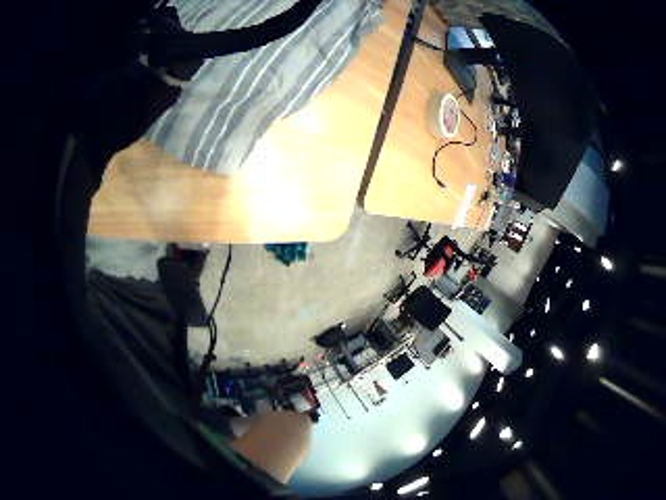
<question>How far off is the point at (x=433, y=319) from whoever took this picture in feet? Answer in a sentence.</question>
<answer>The range from the camera to the point at (x=433, y=319) is 6 ft.</answer>
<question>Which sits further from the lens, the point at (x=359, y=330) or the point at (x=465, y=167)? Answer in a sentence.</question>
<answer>Between the point at (x=465, y=167) and the point at (x=359, y=330), the one lying at greater depth is the point at (x=359, y=330).</answer>
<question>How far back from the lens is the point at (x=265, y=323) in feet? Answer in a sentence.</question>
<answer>The camera's distance to the point at (x=265, y=323) comes out to 4 ft.</answer>
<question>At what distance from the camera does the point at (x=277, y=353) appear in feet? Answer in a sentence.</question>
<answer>The z-distance from the camera to the point at (x=277, y=353) is 5 ft.</answer>
